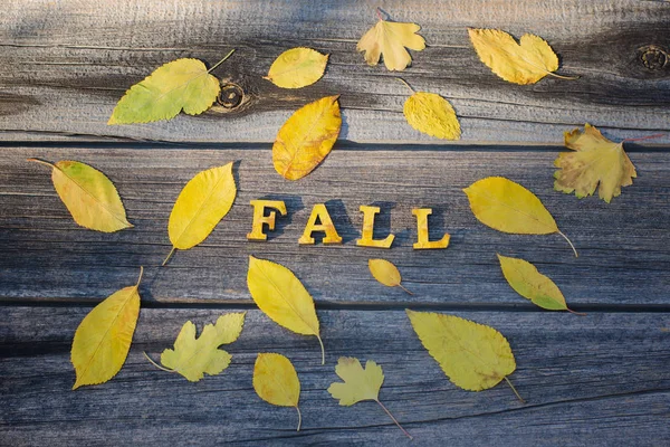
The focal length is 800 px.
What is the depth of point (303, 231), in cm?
52.5
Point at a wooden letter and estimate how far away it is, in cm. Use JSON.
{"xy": [370, 230], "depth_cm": 52.0}
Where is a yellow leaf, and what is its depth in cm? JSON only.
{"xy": [169, 93], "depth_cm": 54.7}
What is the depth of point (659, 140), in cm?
54.4
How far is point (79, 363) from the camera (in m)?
0.504
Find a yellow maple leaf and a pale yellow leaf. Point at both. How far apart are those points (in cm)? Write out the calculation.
Yellow maple leaf: pixel (593, 165), depth ≈ 53.4 cm
Pale yellow leaf: pixel (105, 336), depth ≈ 50.8 cm
Difference across the image ≈ 33.6 cm
Depth difference = 53.4 − 50.8 = 2.6 cm
Straight-line distance = √(difference across the image² + depth difference²) = √(33.6² + 2.6²) = 33.7 cm
